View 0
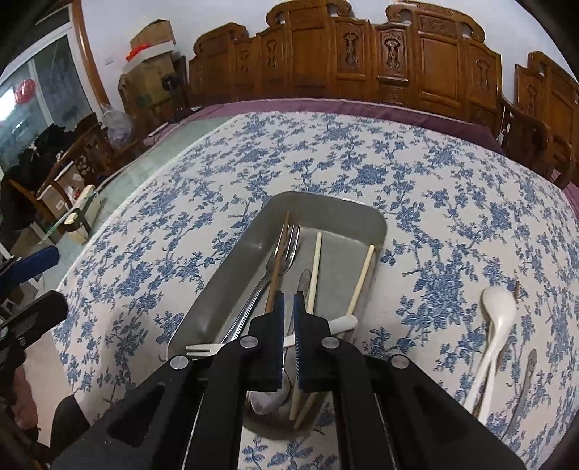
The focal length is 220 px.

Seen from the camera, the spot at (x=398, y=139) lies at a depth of 392 mm.
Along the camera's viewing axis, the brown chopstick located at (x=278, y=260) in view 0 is 226 mm out.
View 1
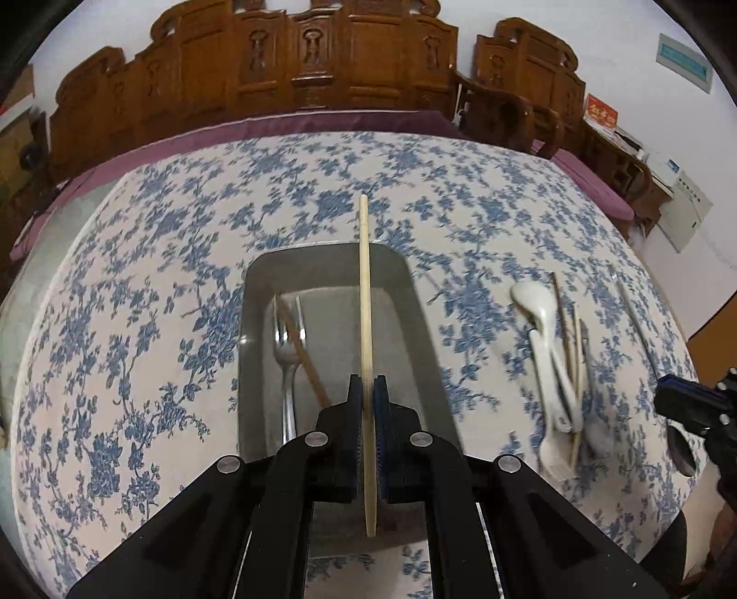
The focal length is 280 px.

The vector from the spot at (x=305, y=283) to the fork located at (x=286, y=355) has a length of 65 mm.
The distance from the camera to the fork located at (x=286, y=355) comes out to 216 mm.
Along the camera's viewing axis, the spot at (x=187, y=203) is 332 mm out.
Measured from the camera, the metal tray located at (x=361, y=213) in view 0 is 208 mm away.
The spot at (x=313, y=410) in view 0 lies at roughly 143 mm from the camera.
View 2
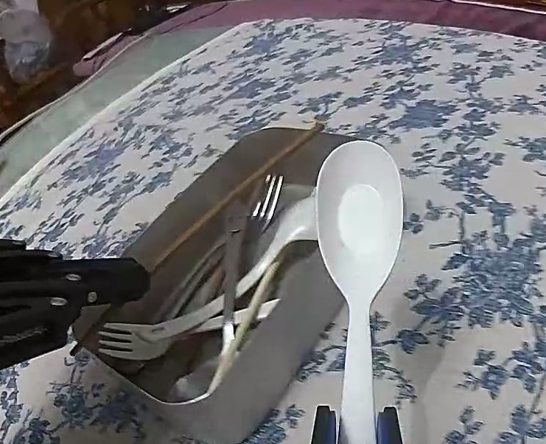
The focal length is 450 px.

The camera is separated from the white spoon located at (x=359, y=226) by 159 mm.
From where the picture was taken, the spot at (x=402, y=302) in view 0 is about 190 mm away.
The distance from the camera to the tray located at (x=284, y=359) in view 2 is 229 mm.
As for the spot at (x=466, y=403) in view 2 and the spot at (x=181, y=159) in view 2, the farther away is the spot at (x=181, y=159) in view 2.
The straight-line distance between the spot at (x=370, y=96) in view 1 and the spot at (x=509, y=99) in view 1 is 576 mm.
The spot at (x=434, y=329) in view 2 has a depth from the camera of 238 mm.
